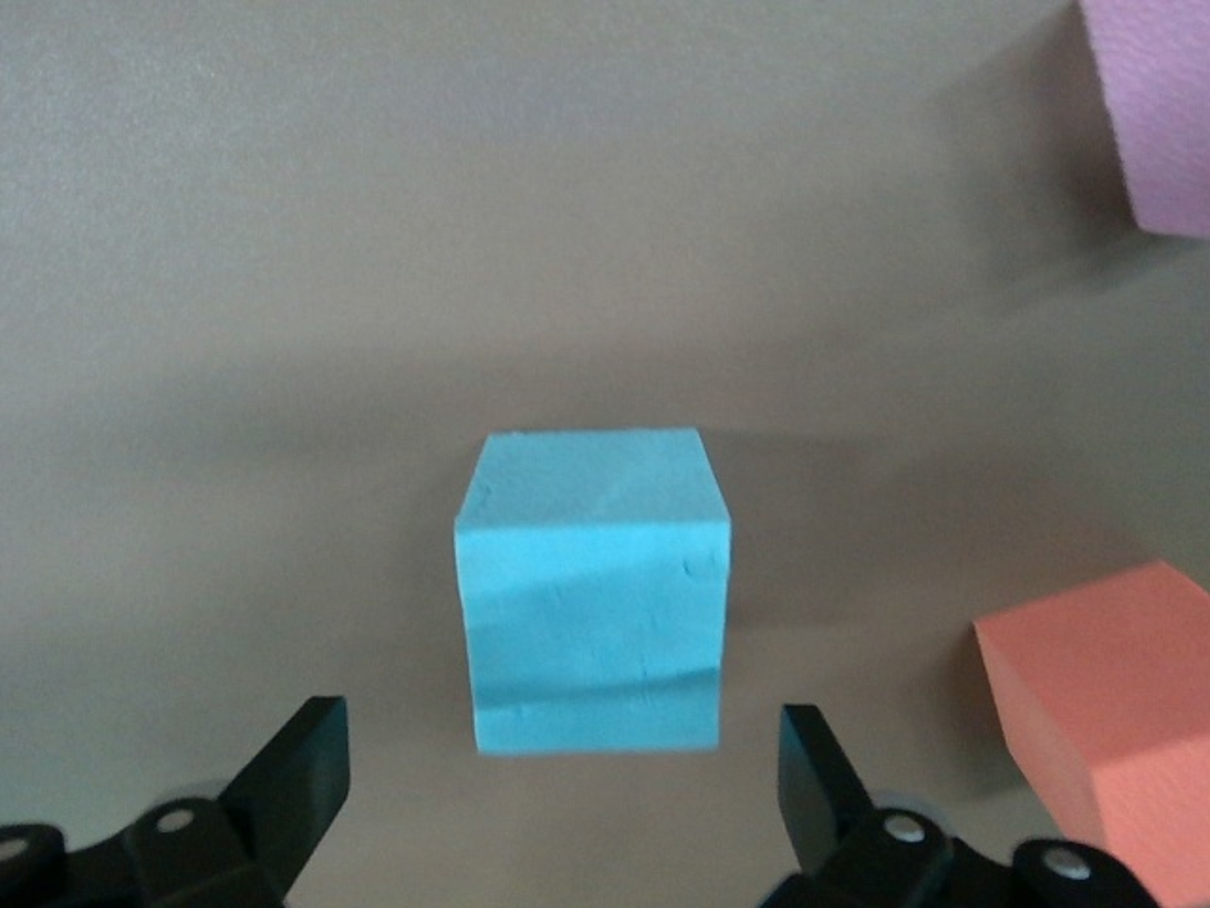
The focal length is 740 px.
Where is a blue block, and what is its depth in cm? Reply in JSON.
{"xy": [592, 591], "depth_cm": 15.2}
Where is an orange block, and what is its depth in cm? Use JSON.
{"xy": [1116, 721], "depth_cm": 18.2}
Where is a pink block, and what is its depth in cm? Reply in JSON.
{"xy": [1158, 104], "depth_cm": 16.2}
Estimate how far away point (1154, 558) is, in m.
0.223
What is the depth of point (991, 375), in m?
0.203
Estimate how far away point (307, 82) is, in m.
0.174
